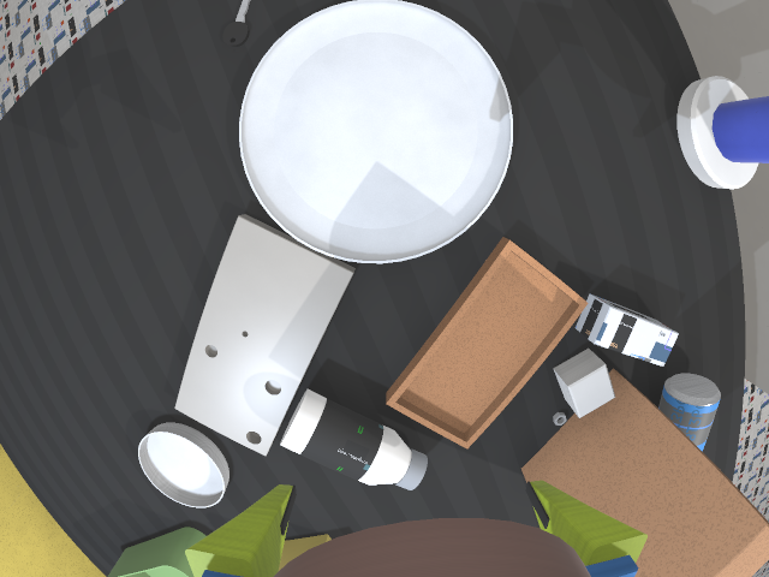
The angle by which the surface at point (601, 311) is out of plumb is 1°.
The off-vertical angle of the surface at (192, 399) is 90°.
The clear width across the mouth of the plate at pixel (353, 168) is 169 mm.
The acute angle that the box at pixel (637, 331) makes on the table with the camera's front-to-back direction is 77°.
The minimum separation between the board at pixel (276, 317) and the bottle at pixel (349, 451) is 5 mm.
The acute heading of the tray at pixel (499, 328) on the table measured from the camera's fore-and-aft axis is 29°.
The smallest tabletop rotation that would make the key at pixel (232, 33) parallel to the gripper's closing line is 75°.
